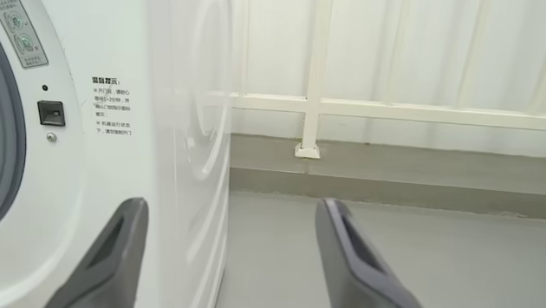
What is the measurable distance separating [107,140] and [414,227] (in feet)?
2.94

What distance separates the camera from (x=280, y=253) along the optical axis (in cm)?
91.4

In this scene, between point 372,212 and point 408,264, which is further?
point 372,212

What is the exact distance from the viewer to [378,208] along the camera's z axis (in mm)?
1138

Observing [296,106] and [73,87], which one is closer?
[73,87]

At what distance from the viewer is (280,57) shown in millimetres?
1124

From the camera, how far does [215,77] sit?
51.7 centimetres

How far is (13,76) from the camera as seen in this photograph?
31.6 cm

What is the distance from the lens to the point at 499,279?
35.63 inches

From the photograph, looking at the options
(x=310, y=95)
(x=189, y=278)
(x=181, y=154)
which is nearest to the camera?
(x=181, y=154)

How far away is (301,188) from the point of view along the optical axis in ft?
3.75

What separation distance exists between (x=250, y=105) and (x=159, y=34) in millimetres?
818

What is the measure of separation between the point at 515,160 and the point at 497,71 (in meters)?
0.31

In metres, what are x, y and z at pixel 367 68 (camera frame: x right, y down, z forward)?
(0.243, -0.228, 1.167)

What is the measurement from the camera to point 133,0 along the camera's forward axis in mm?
272

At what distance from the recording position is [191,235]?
0.47m

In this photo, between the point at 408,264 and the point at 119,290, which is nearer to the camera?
the point at 119,290

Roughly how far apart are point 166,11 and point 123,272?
270 mm

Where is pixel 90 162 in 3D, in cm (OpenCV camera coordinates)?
(-14.6, 0.7, 32.3)

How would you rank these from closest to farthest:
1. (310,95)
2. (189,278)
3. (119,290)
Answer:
(119,290)
(189,278)
(310,95)

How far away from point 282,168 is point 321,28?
361mm

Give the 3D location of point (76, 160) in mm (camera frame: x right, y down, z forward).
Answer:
(-167, 6, 342)

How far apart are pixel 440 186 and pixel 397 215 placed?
0.15 metres
